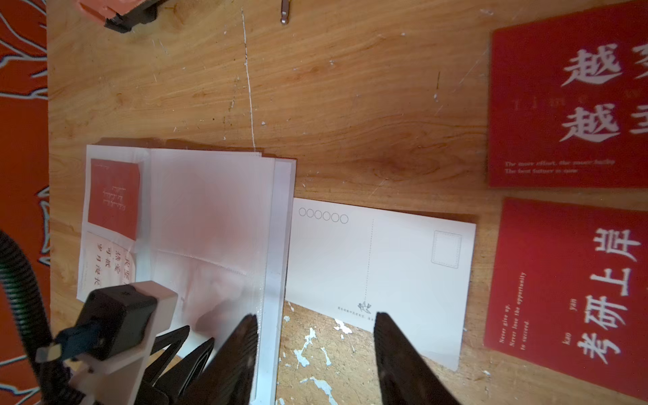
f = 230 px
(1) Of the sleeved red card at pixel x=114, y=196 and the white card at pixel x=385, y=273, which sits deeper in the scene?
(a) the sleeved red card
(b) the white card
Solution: (a) the sleeved red card
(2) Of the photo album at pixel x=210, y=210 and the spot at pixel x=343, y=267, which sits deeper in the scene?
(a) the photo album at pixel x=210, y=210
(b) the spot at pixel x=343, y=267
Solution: (a) the photo album at pixel x=210, y=210
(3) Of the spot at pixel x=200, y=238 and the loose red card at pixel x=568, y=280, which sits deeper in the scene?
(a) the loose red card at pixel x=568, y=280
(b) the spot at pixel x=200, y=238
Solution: (b) the spot at pixel x=200, y=238
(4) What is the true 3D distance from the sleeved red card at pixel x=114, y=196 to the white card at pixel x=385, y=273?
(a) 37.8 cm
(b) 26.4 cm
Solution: (a) 37.8 cm
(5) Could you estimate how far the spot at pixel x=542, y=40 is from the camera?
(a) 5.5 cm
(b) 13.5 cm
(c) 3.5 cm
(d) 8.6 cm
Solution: (b) 13.5 cm
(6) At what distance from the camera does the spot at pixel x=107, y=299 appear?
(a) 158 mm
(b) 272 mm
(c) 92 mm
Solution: (a) 158 mm
